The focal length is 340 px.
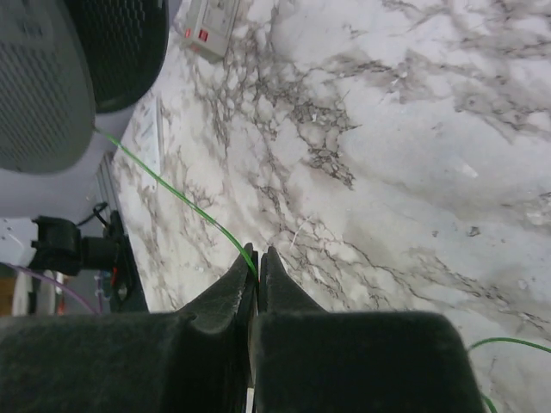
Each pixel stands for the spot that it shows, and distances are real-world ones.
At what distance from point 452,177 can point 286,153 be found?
17.5 centimetres

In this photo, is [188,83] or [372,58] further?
[188,83]

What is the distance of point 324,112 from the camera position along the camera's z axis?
1.099 feet

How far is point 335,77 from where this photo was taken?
0.331 meters

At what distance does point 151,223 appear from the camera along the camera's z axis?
577 millimetres

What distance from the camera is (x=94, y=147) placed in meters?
0.802

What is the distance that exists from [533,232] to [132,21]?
0.256m

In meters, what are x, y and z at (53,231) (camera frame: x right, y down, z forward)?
(-0.372, 0.038, 0.553)

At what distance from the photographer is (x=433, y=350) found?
3.1 centimetres

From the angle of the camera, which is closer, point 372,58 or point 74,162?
point 74,162

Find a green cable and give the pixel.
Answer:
(172, 191)

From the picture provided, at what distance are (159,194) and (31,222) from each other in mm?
206

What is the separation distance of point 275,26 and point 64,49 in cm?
33.2

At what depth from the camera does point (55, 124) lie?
155mm

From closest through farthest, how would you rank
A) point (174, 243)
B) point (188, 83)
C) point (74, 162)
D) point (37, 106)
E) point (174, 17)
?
1. point (37, 106)
2. point (74, 162)
3. point (174, 243)
4. point (188, 83)
5. point (174, 17)

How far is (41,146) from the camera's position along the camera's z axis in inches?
6.59

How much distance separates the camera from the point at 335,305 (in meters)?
0.293

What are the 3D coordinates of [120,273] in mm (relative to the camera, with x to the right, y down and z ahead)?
(-291, 119, 622)
